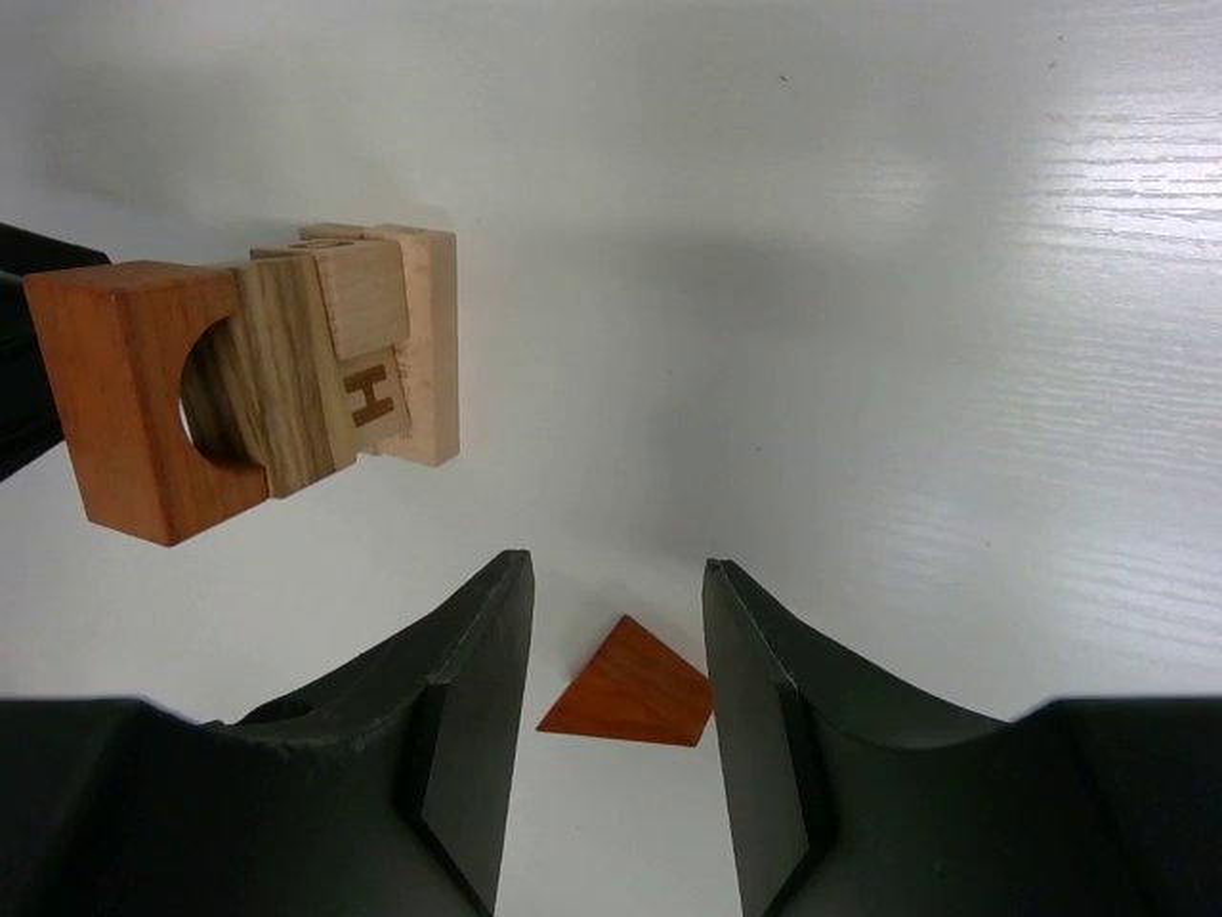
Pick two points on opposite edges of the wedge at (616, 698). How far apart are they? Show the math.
Real span ≈ 3.8 cm
Opposite edges: (581, 671), (677, 746)
Span in the image = √((677 - 581)² + (746 - 671)²) = 122 px
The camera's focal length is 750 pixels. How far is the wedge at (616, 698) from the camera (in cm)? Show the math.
Depth = focal length × real span / span in the image = 750 × 3.8 / 122 = 23.4 cm
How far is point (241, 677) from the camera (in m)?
0.364
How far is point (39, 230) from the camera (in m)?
0.305
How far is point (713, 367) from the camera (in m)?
0.213
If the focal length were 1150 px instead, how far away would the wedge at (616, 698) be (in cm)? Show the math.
Depth = focal length × real span / span in the image = 1150 × 3.8 / 122 = 35.8 cm
